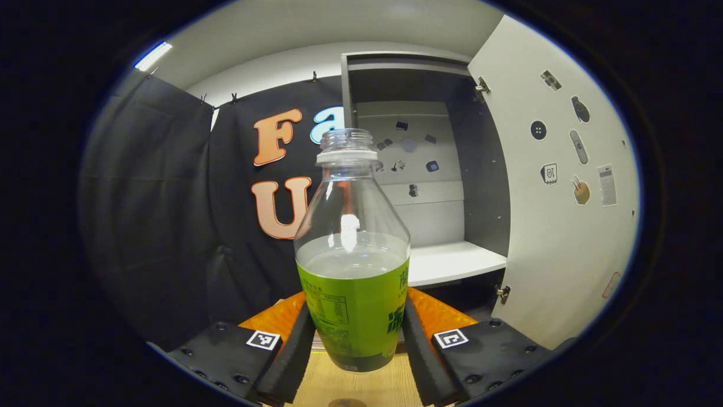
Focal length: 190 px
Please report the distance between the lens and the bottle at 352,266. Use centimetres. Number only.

7.7

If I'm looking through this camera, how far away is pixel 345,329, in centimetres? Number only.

7.8

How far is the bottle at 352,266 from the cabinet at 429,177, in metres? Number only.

0.610

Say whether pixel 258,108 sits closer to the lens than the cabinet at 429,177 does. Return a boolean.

False

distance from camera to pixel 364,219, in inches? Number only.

3.4

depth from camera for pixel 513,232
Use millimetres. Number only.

310

